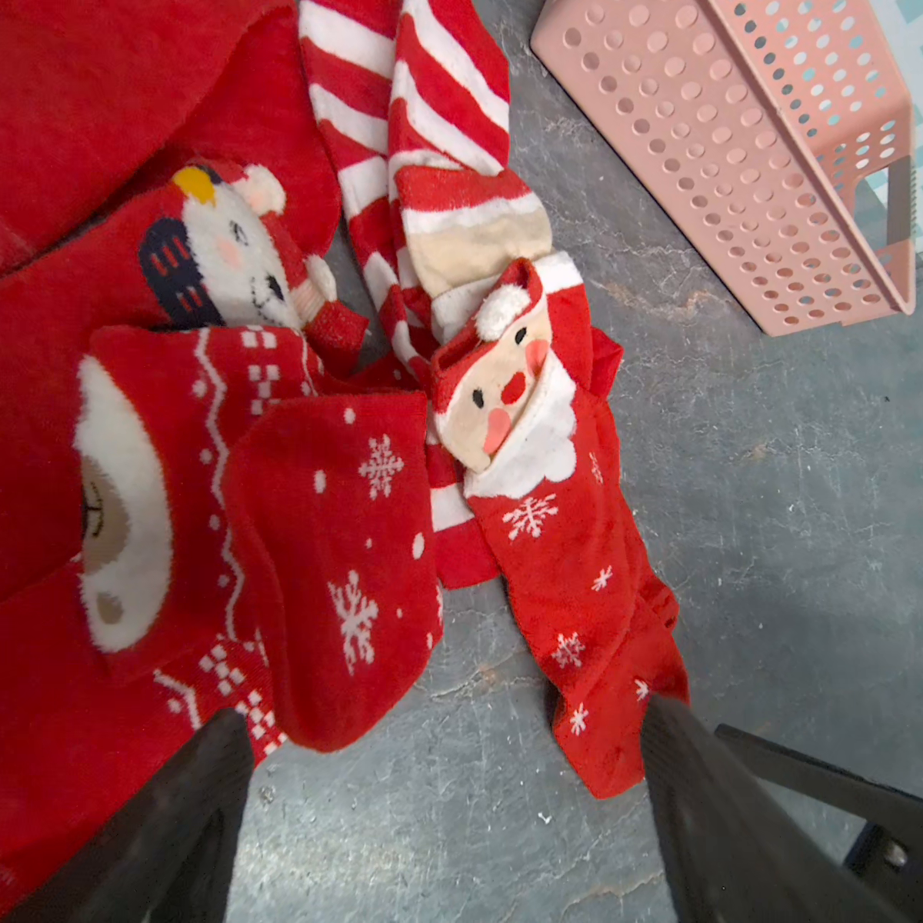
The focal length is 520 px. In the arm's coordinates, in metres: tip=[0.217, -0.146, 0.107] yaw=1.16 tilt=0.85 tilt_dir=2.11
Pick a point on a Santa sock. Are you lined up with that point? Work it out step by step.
Santa sock: pixel (324, 478)
Spot straight below the gripper: (351, 692)
Offset right in the image ≈ -0.009 m
Offset up in the image ≈ 0.049 m
Image right, in the arm's axes = (cos(yaw), sin(yaw)) = (cos(1.16), sin(1.16)) = (0.399, 0.917)
Image up, in the arm's axes = (-sin(yaw), cos(yaw)) = (-0.917, 0.399)
Move = offset right × image right + offset up × image up = -0.009 × (0.399, 0.917) + 0.049 × (-0.917, 0.399) = (-0.049, 0.011) m
Goal = tip + move = (0.217, -0.146) + (-0.049, 0.011) = (0.168, -0.135) m
Length of the move = √((-0.049)² + 0.011²) = 0.050 m
Lined up (within 0.02 m)? 0.050 ≥ 0.02, so no
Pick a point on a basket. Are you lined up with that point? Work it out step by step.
Basket: pixel (751, 104)
Spot straight below the gripper: (351, 692)
Offset right in the image ≈ 0.197 m
Offset up in the image ≈ 0.239 m
Image right, in the arm's axes = (cos(yaw), sin(yaw)) = (cos(1.16), sin(1.16)) = (0.399, 0.917)
Image up, in the arm's axes = (-sin(yaw), cos(yaw)) = (-0.917, 0.399)
Move = offset right × image right + offset up × image up = 0.197 × (0.399, 0.917) + 0.239 × (-0.917, 0.399) = (-0.141, 0.276) m
Goal = tip + move = (0.217, -0.146) + (-0.141, 0.276) = (0.076, 0.130) m
Length of the move = √((-0.141)² + 0.276²) = 0.310 m
Lined up (within 0.02 m)? 0.310 ≥ 0.02, so no
